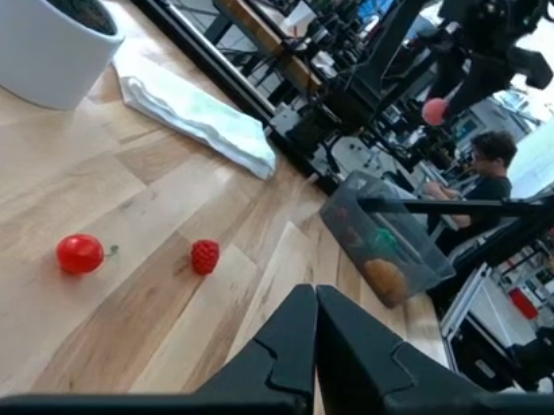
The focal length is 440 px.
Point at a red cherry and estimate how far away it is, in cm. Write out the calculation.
Pixel: (80, 252)
Endpoints: (80, 233), (80, 272)
Size in the image = 272 − 233 = 39 px
Physical size ≈ 2.3 cm
Depth = focal length × physical size / size in the image = 440 × 2.3 / 39 = 25.9 cm
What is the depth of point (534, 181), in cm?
421.3
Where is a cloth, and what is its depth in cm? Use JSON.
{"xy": [161, 93], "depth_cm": 48.9}
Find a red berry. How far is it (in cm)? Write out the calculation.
Pixel: (205, 247)
Endpoints: (205, 240), (205, 274)
Size in the image = 274 − 240 = 34 px
Physical size ≈ 2.7 cm
Depth = focal length × physical size / size in the image = 440 × 2.7 / 34 = 34.9 cm
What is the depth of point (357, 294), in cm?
56.1
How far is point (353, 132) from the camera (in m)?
0.724
